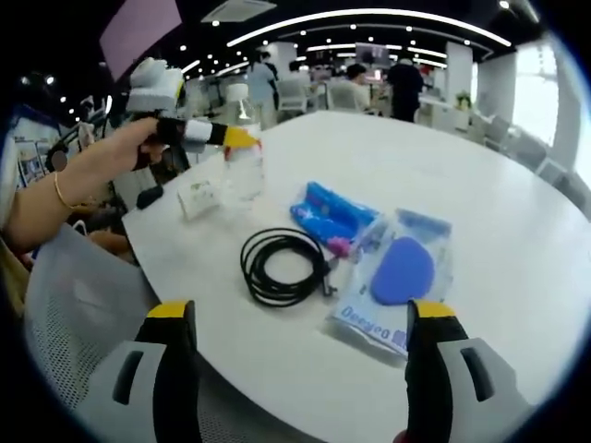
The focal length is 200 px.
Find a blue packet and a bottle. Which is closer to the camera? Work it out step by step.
Blue packet: pixel (335, 221), depth ≈ 29.3 cm
Bottle: pixel (245, 174), depth ≈ 26.0 cm
Comparison: 26.0 < 29.3
Closer to the camera: bottle
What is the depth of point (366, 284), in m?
0.212
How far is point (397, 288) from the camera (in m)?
0.196
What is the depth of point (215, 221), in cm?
34.1
